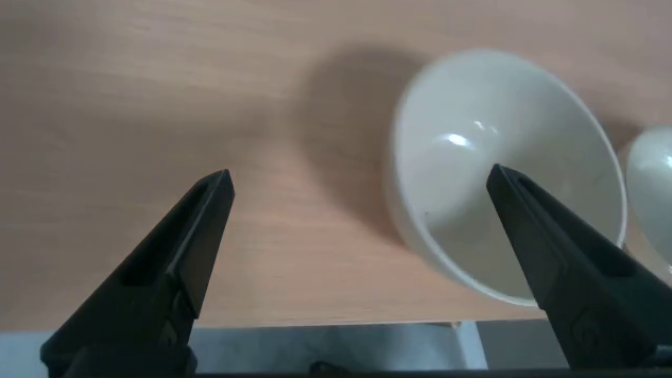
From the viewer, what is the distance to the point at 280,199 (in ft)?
0.627

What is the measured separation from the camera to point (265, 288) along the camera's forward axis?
172 millimetres

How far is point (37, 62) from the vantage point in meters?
0.183

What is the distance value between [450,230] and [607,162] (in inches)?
3.73

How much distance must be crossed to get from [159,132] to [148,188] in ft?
0.108

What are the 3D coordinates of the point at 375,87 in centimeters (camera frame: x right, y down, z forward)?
(2.7, -7.0, 23.9)

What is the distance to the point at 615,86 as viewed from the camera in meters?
0.321

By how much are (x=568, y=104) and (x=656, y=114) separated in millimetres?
211

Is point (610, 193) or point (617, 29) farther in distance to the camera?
point (617, 29)

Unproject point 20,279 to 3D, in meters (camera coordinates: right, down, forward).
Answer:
(-0.137, 0.039, 0.147)

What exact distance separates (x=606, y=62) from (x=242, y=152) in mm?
360

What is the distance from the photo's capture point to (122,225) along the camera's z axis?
6.49 inches

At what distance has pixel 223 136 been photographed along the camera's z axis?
19.6cm

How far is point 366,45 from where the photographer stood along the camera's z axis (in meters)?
0.252

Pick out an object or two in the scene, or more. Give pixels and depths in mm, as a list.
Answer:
- bowl (464, 181): 221 mm

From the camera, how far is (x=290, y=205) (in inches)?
7.53

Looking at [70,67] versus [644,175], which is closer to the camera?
[70,67]

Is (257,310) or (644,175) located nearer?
(257,310)
